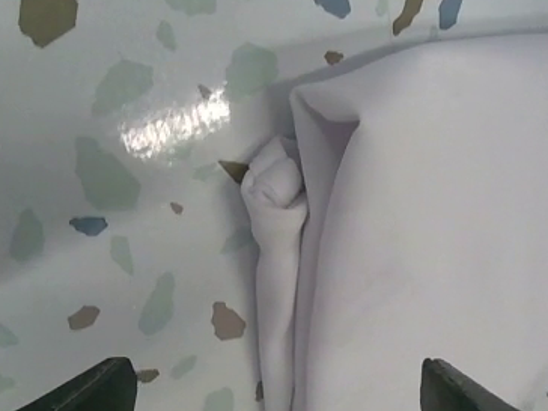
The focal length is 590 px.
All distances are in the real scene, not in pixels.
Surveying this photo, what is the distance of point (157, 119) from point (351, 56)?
0.248ft

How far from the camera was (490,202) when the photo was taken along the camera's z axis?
0.251 m

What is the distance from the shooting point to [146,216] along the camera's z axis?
0.192 m

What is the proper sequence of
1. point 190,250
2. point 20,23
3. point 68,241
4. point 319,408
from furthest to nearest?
point 319,408
point 190,250
point 68,241
point 20,23

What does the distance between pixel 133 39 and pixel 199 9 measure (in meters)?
0.022

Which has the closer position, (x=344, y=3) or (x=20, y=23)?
(x=20, y=23)

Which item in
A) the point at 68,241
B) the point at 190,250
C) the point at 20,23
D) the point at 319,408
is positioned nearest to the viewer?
the point at 20,23

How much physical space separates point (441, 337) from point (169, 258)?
138 millimetres

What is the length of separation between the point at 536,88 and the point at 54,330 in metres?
0.207

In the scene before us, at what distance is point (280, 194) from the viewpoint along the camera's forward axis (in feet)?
0.680

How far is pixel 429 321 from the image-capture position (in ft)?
0.838

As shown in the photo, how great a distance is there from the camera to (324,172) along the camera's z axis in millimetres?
202

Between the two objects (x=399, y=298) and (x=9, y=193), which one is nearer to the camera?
(x=9, y=193)

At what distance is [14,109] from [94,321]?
0.233 ft

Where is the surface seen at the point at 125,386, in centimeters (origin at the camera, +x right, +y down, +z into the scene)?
(-3.5, 4.3, 13.8)

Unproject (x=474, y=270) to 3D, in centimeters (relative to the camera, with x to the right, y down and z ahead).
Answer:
(9.2, 3.0, 26.2)

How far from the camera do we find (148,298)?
201 mm

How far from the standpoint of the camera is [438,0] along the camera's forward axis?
0.751 feet

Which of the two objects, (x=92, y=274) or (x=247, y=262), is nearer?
(x=92, y=274)

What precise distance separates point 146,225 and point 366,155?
0.076 metres

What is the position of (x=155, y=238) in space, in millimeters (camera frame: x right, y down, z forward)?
(-39, 11, 196)

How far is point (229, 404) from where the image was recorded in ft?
0.776

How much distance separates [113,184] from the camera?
7.19 inches
